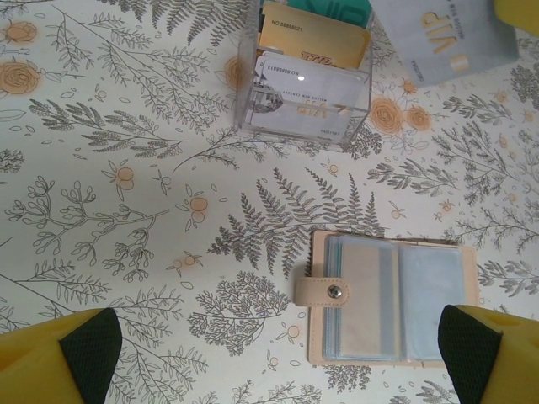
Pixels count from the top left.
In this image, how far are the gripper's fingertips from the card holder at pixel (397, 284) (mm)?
211 mm

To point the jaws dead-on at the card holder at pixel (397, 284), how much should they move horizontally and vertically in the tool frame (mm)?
right by 103 mm and down by 109 mm

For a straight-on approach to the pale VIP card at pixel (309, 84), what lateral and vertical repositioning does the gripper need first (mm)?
right by 27 mm and up by 42 mm

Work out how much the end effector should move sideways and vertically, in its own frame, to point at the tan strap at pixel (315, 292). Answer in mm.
right by 29 mm and down by 92 mm

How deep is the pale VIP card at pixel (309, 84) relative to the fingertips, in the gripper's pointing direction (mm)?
207 mm

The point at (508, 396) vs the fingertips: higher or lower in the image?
lower

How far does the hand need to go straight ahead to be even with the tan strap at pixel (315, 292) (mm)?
118 mm

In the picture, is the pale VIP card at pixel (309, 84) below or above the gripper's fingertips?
above

